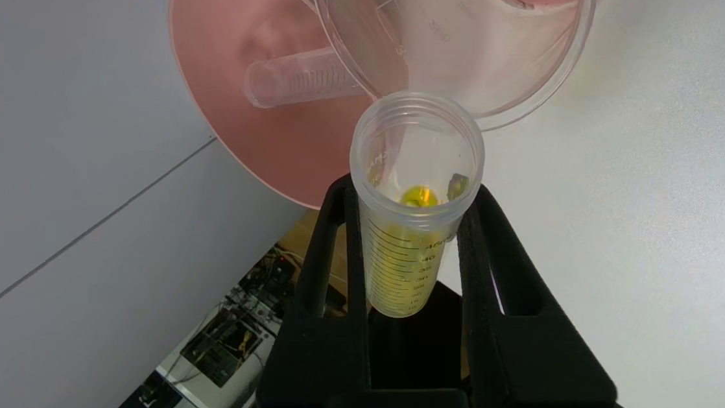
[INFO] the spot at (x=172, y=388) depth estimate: 99.0 in
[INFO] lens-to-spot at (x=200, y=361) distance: 96.4 in
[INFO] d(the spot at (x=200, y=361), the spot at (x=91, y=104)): 97.6 in
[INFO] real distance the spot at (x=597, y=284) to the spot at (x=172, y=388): 109.6 in
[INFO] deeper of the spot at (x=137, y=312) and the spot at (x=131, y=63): the spot at (x=137, y=312)
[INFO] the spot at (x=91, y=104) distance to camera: 11.8 in
